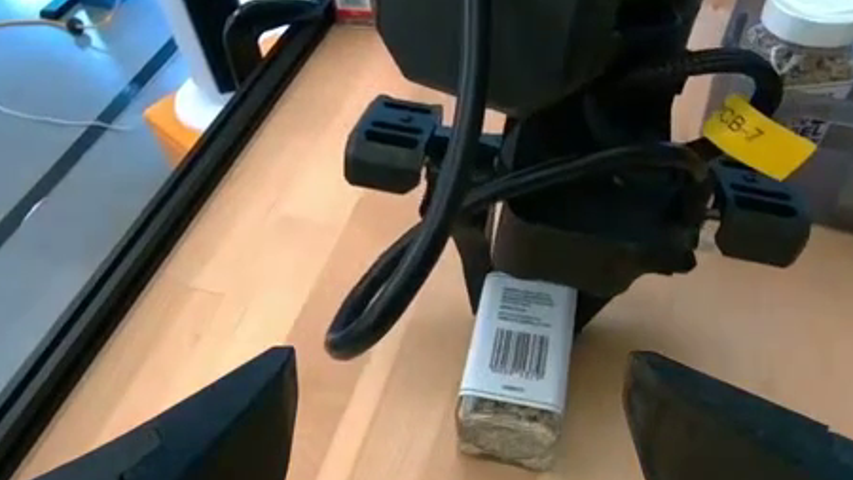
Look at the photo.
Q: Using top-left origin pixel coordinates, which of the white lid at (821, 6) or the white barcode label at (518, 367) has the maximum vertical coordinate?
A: The white barcode label.
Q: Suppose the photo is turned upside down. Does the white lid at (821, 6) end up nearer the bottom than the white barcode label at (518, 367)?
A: Yes.
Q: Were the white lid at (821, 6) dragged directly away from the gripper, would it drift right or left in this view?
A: Right.
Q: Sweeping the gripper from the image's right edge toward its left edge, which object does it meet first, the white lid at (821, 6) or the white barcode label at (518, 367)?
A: The white lid.
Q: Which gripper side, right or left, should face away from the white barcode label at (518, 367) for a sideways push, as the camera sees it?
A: Left.
